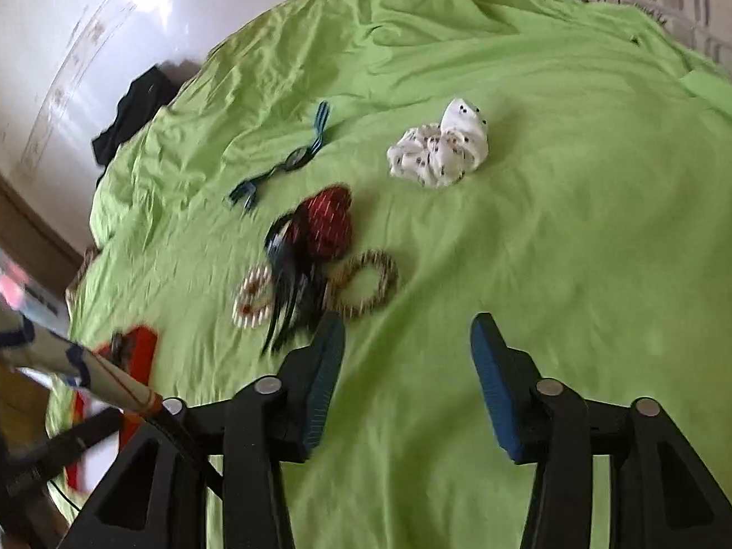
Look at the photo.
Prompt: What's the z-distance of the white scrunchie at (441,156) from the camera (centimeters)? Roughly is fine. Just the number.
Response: 25

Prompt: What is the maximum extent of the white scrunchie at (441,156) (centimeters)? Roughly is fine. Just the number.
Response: 9

